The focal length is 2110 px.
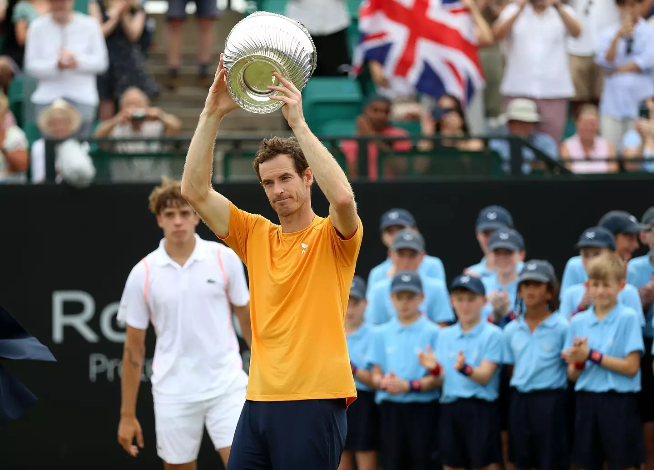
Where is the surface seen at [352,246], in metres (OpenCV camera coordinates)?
(0.11, 0.05, 8.93)

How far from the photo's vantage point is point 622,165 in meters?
19.7

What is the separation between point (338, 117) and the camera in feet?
77.9

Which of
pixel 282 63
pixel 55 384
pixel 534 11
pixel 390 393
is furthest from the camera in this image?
pixel 534 11

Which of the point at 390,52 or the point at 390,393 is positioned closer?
the point at 390,393

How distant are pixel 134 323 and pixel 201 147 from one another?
14.0ft

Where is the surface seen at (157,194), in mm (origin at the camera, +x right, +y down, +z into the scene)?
(-1044, -250, 12992)

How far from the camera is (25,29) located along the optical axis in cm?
2258

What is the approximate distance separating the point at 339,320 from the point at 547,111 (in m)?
13.1

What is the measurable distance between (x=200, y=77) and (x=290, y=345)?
15892mm

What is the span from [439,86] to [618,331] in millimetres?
8477

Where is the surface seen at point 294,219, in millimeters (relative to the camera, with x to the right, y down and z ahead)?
(-144, -68, 9203)

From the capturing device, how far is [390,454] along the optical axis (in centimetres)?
1541

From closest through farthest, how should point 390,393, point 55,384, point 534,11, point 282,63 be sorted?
point 282,63
point 390,393
point 55,384
point 534,11

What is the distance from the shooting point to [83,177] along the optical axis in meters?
18.2

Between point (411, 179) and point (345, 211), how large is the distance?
10.3m

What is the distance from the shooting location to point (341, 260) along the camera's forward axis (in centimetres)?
907

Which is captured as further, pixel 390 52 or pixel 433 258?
pixel 390 52

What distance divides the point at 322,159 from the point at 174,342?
475 centimetres

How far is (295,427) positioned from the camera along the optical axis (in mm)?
8750

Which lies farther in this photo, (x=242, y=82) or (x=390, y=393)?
(x=390, y=393)

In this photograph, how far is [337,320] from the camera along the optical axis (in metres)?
8.97

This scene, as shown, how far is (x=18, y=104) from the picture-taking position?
73.7 feet
